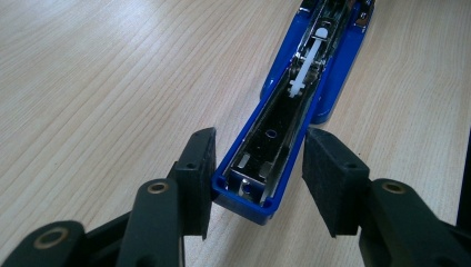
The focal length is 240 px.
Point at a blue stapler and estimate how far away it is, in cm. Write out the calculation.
Pixel: (321, 43)
Opposite edges: (263, 85), (327, 118)
Size in pixels = sqrt((327 - 263)^2 + (118 - 85)^2) = 72 px
True size: about 4.8 cm
Distance = focal length * true size / size in pixels = 240 * 4.8 / 72 = 16.0 cm
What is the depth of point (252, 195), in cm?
8.1
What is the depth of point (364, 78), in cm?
18.0
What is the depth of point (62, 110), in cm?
18.0
